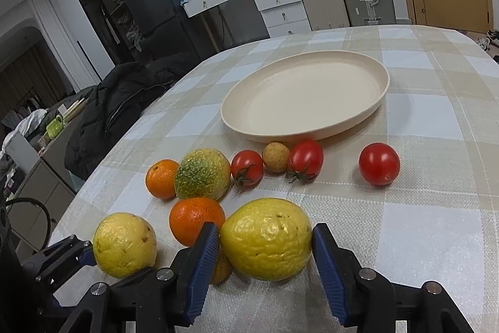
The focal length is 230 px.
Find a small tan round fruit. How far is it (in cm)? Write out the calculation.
Pixel: (276, 156)
Opposite edges: (275, 142), (275, 174)
Size in the image = 174 - 142 = 32 px
True size ~ 2.7 cm
Depth = focal length * true size / size in the image = 230 * 2.7 / 32 = 19.4 cm
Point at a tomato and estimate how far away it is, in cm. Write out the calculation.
Pixel: (246, 168)
Opposite edges: (245, 149), (248, 188)
Size in the image = sqrt((248 - 245)**2 + (188 - 149)**2) = 39 px
True size ~ 3.2 cm
Depth = focal length * true size / size in the image = 230 * 3.2 / 39 = 18.9 cm
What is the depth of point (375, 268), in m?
0.120
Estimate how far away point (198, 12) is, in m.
1.682
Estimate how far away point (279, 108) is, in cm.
27.2
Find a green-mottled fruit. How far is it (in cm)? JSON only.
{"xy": [203, 174], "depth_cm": 17.7}
